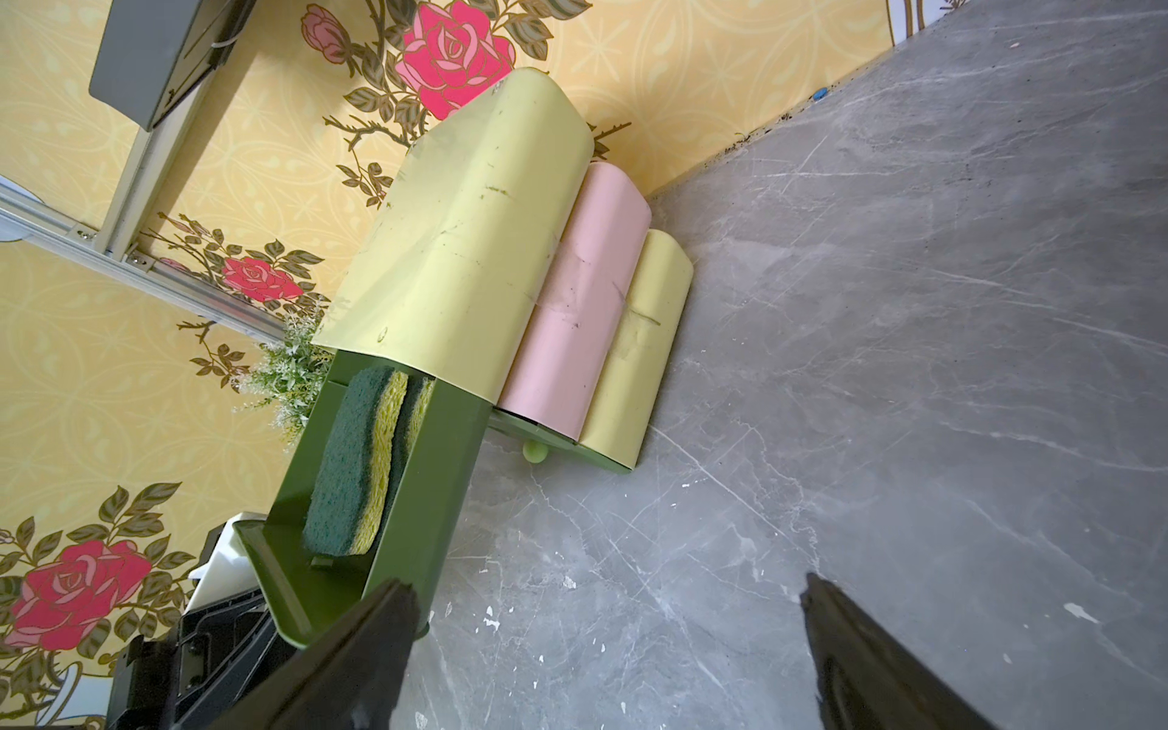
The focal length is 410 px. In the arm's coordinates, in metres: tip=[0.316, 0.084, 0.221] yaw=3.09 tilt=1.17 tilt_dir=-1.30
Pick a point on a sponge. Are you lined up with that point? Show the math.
Sponge: at (354, 468)
Going straight down, the gripper lands at: (821, 646)
Error right in the picture ≈ -0.243 m
Error up in the picture ≈ 0.097 m
Picture right, in the arm's axes = (cos(yaw), sin(yaw)) = (cos(3.09), sin(3.09)) = (-0.999, 0.052)
Picture up, in the arm's axes = (-sin(yaw), cos(yaw)) = (-0.052, -0.999)
Move = error right × picture right + error up × picture up = -0.243 × (-0.999, 0.052) + 0.097 × (-0.052, -0.999) = (0.238, -0.110) m
New position = tip + move = (0.316, 0.084) + (0.238, -0.110) = (0.554, -0.026) m
Length of the move = √(0.238² + (-0.110)²) = 0.262 m
Lined up (within 0.02 m)? 0.262 ≥ 0.02, so no
